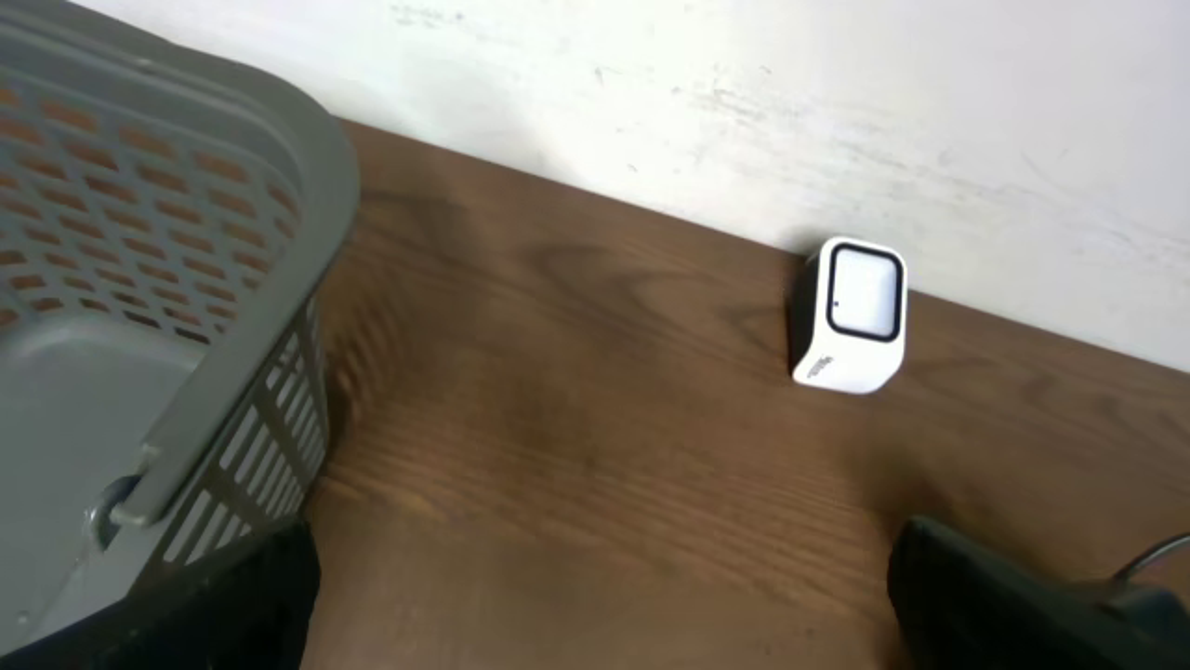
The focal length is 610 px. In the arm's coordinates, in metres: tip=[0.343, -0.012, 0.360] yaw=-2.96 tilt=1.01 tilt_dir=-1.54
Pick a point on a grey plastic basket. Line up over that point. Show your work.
Grey plastic basket: pixel (179, 179)
Spot straight below the gripper: (468, 658)
Error right in the picture ~ -0.195 m
Error up in the picture ~ 0.226 m
Picture right, in the arm's axes = (cos(yaw), sin(yaw)) = (cos(-2.96), sin(-2.96)) = (-0.984, -0.181)
Picture up, in the arm's axes = (-sin(yaw), cos(yaw)) = (0.181, -0.984)
Move = error right * picture right + error up * picture up = -0.195 * (-0.984, -0.181) + 0.226 * (0.181, -0.984) = (0.233, -0.187) m
Goal = tip + move = (0.343, -0.012) + (0.233, -0.187) = (0.576, -0.199) m
Length of the move = sqrt(0.233**2 + (-0.187)**2) = 0.299 m
Lined up before the move (within 0.02 m)? 0.299 >= 0.02, so no
